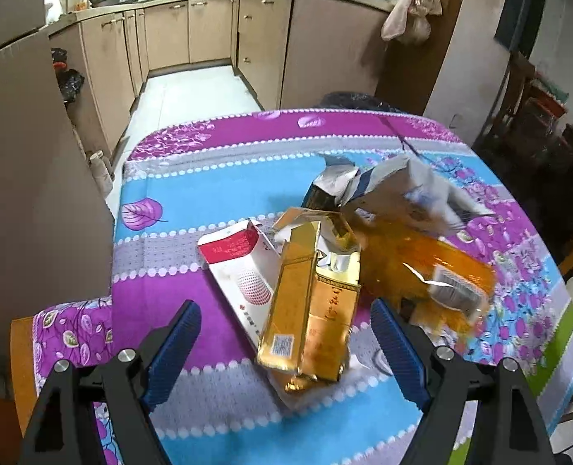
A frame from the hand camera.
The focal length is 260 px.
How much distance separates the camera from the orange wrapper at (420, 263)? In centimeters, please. 13.8 cm or so.
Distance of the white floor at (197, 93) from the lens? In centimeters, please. Approximately 155.7 cm.
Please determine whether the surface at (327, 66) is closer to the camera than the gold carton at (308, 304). no
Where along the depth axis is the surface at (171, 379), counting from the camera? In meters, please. Around 0.072 m.
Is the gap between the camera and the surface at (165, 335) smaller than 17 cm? yes
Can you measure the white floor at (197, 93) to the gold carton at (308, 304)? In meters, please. It comes to 1.892 m.
